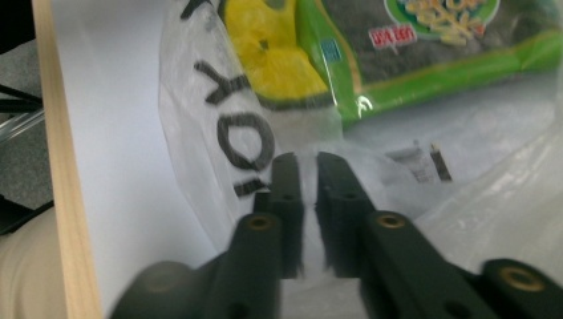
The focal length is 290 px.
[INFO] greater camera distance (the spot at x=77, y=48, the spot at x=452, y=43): the spot at x=77, y=48
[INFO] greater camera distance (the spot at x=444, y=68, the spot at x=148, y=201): the spot at x=148, y=201
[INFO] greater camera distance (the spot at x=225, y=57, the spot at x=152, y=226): the spot at x=152, y=226
